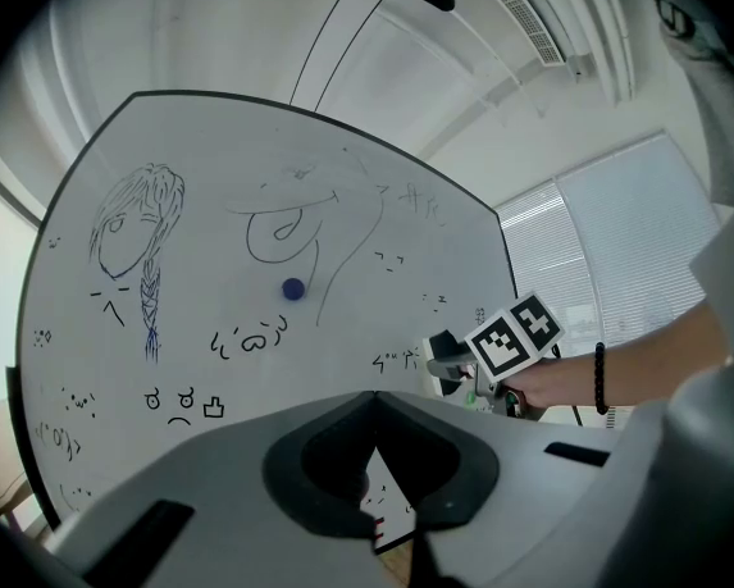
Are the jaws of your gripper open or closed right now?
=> They look partly open, with a gap between the two dark jaws.
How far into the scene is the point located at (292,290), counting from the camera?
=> The point located at (292,290) sits 0.25 m from the camera.
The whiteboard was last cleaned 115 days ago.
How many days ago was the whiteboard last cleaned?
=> The whiteboard was last cleaned 115 days ago.
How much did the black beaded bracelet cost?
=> I can't tell the bracelet's price from a photo.
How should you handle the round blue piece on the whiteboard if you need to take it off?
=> Grip it gently by its sides and pull it straight away from the board, so that the drawings don't get smudged.
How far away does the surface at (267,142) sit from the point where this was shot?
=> From the viewpoint of this photo, the surface at (267,142) is 0.28 m away.
